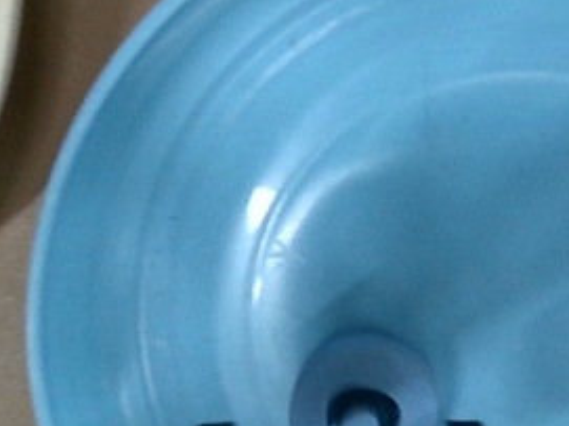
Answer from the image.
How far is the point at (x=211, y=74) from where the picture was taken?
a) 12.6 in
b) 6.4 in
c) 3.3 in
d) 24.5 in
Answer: b)
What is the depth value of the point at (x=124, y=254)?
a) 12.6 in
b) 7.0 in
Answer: b)
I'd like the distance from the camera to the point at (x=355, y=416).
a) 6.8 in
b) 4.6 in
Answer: a)
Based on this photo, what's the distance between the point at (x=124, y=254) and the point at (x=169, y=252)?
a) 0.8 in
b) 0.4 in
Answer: b)
